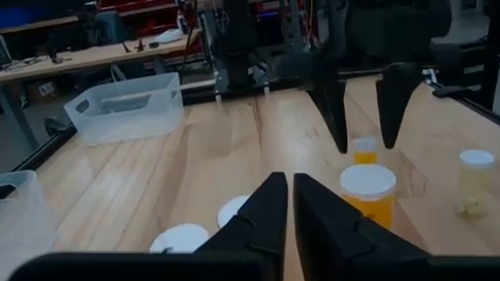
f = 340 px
Operator: Horizontally speaking, is the white cap at (368,181) right of the tool tip?
Robot: yes
Operator: From the tips of the fingers, how far forward along the approach axis is the white cap at (368,181)? Roughly is fine. Say it as you would aloud.
Robot: sixteen centimetres
Operator: Estimate the camera's range to the pale yellow translucent medicine bottle at (475,159). Roughly is fine. Say it as you would aloud.
Robot: thirty centimetres
